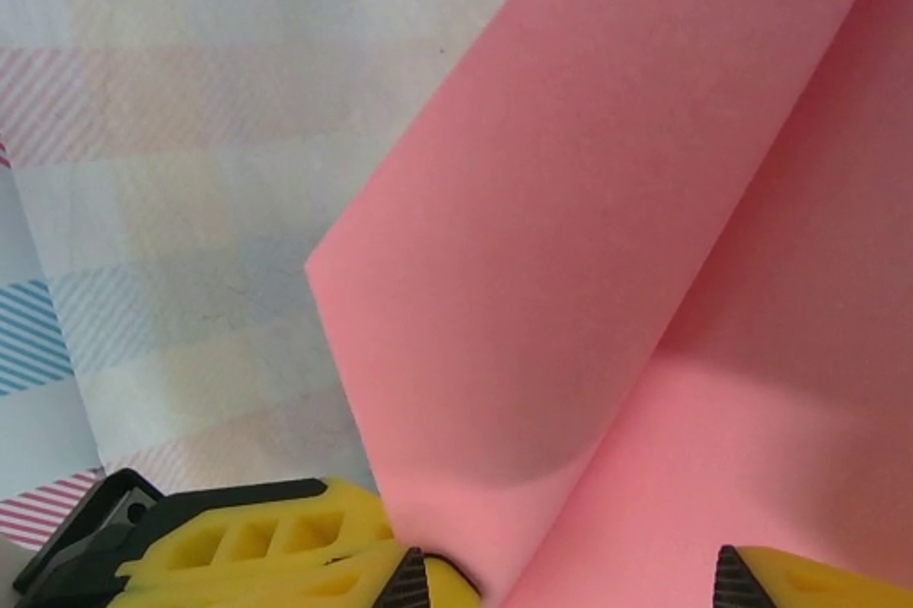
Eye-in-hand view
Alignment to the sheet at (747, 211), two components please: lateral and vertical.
2.4 cm to the right; 4.4 cm up

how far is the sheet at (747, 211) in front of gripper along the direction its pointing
2.3 cm

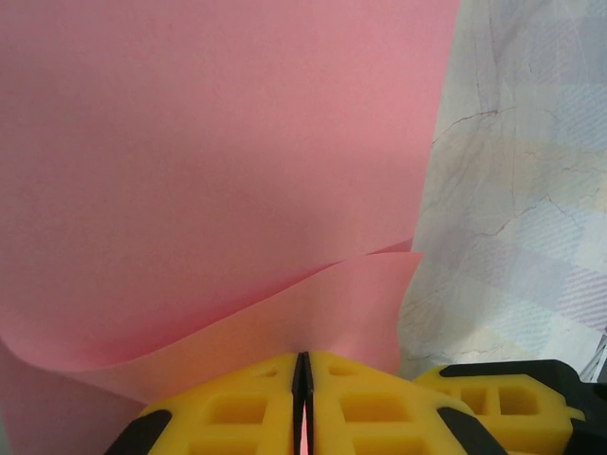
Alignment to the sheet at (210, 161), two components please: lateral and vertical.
1.6 cm to the left; 5.5 cm up

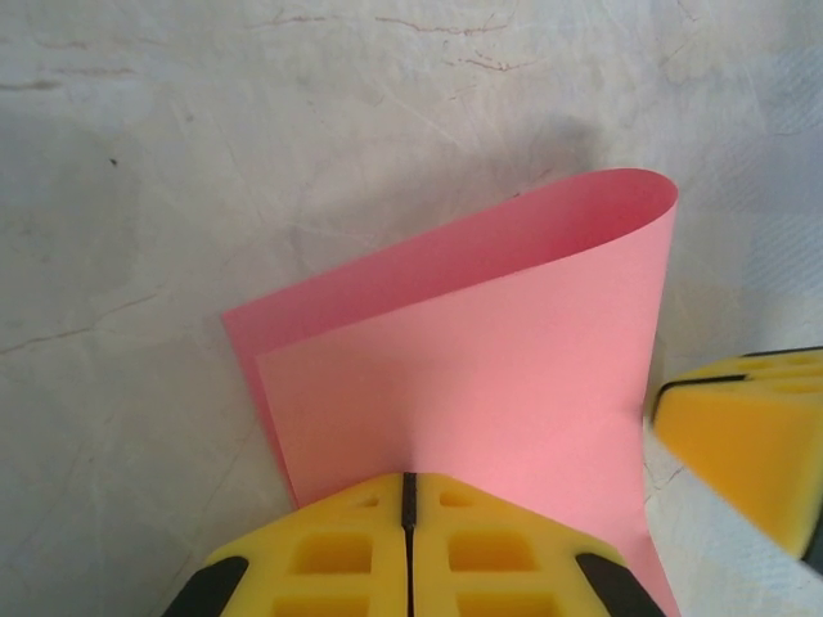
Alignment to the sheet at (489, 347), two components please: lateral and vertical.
1.6 cm to the right; 2.3 cm up

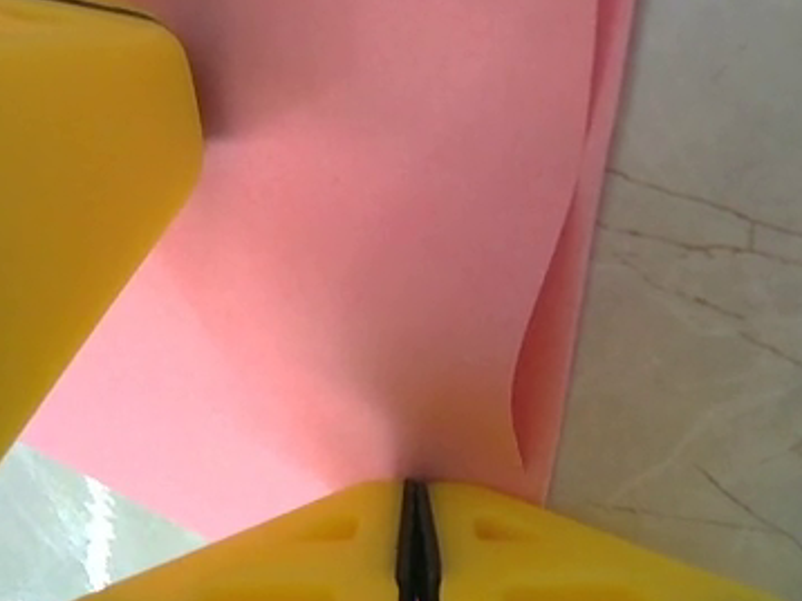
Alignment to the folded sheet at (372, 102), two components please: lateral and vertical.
0.4 cm to the left; 4.6 cm up

